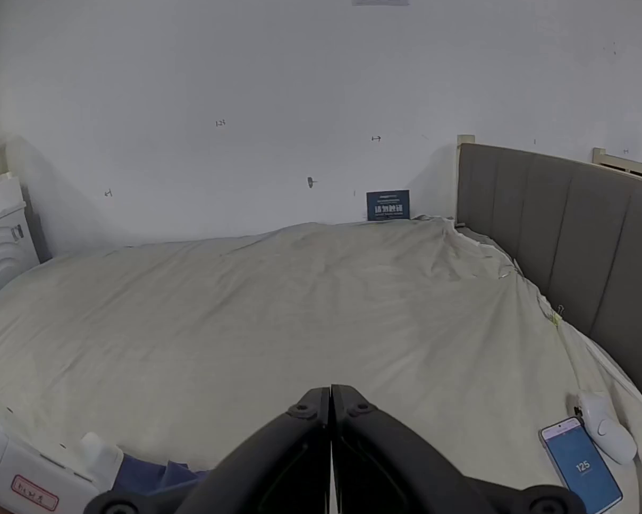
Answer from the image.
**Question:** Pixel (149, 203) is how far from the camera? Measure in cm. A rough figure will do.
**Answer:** Around 123 cm.

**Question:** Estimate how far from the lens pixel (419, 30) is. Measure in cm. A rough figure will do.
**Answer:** Around 93 cm.

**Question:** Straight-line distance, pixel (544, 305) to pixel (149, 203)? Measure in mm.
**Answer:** Around 1473 mm.

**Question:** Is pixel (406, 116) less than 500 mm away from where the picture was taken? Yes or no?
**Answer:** No.

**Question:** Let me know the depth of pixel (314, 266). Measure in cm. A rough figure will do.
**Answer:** Around 83 cm.

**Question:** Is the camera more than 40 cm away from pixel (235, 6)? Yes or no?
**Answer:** Yes.

